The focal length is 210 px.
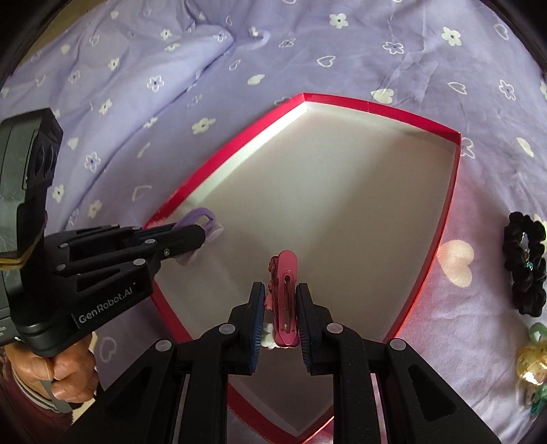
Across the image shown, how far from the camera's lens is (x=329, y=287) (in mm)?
131

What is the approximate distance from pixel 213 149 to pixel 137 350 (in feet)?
0.84

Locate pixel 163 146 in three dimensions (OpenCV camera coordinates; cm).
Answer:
(-20.4, -15.7, 31.3)

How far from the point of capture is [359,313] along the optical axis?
11.5 centimetres

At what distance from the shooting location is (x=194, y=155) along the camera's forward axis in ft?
0.87

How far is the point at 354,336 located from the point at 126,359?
21.6 centimetres

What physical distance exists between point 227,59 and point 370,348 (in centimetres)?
65.8

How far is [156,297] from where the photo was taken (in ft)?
0.45

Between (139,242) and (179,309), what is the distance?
2.53 inches

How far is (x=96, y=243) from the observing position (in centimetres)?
10.9

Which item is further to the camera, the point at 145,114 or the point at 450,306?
the point at 145,114

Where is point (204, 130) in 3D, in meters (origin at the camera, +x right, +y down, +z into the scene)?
(-0.116, -0.166, 0.295)

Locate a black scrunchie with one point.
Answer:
(525, 259)

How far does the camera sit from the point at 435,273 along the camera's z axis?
111 mm

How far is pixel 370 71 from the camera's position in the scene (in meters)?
0.25

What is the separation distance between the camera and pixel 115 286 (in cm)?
7.3

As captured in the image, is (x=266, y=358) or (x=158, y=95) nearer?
(x=266, y=358)

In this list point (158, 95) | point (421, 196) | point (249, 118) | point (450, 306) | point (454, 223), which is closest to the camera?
point (450, 306)

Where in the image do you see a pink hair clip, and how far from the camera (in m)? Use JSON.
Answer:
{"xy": [285, 273], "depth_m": 0.122}
